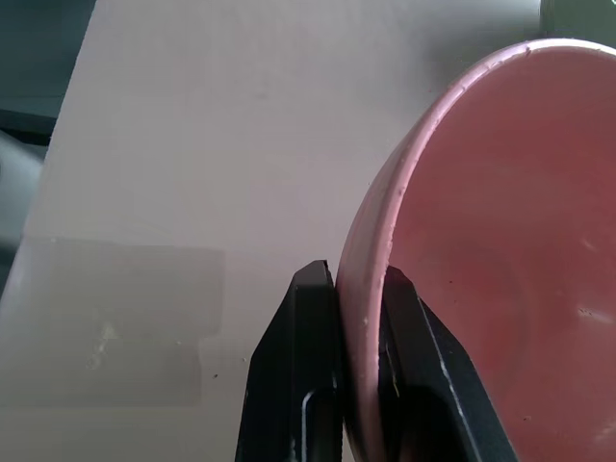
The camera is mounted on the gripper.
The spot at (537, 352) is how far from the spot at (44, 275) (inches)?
Around 6.9 in.
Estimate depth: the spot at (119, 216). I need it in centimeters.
Looks like 14.1 cm.
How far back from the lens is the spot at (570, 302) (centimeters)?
Approximately 13.7 cm.
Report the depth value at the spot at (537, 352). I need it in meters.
Looks like 0.136 m.
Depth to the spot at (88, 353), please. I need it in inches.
Close to 4.8 in.
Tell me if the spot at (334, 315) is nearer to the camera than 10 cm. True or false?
true
